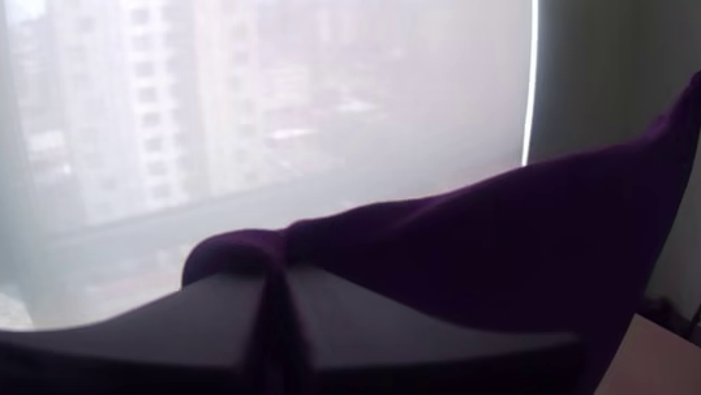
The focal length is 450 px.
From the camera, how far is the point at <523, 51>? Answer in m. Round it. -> Around 1.17 m
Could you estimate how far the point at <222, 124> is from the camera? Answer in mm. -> Around 772 mm
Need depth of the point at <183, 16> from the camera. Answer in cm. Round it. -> Around 66 cm
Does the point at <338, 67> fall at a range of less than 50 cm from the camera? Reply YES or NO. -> NO
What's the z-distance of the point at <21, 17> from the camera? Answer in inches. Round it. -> Around 20 in
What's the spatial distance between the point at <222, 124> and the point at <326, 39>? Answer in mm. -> Around 259 mm
